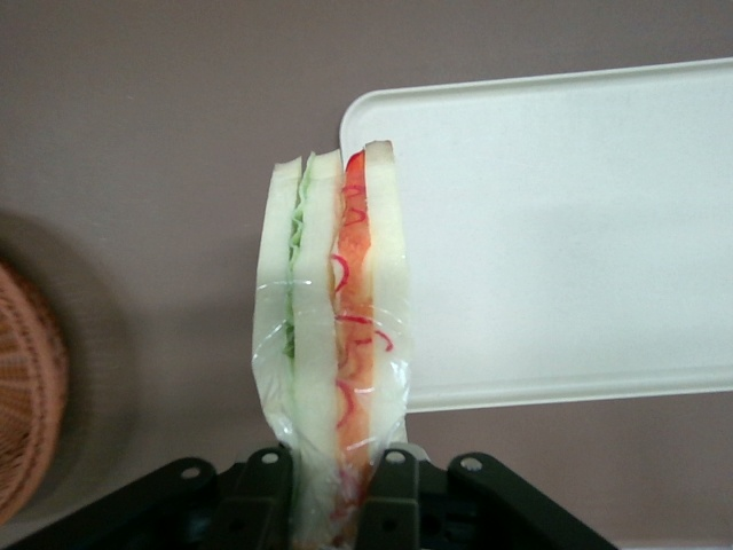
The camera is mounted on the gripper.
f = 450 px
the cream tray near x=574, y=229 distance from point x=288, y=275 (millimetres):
294
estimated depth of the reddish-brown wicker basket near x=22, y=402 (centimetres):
39
